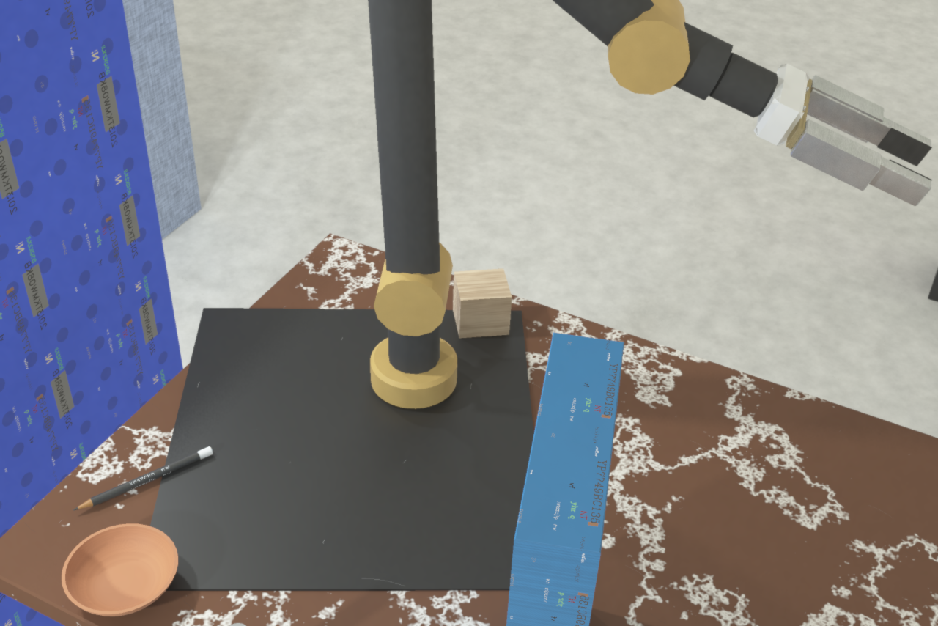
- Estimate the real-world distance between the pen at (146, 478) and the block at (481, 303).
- 40.2 cm
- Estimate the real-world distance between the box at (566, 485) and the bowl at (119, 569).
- 50.0 cm
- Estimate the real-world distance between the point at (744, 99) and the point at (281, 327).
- 57.9 cm
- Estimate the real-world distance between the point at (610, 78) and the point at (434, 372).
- 271.7 cm
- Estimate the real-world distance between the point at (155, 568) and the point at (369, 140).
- 246.6 cm
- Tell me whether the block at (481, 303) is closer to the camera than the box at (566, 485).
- no
